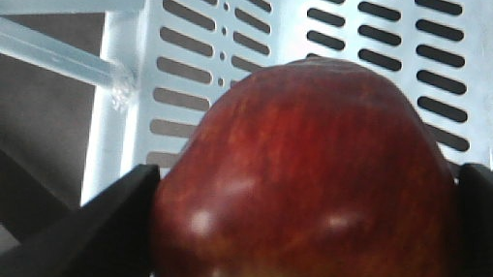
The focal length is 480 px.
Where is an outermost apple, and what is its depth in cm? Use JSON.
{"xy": [306, 203], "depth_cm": 8.9}
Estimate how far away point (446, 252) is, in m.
0.100
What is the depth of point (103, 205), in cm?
9.3
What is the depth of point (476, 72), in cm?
32.1
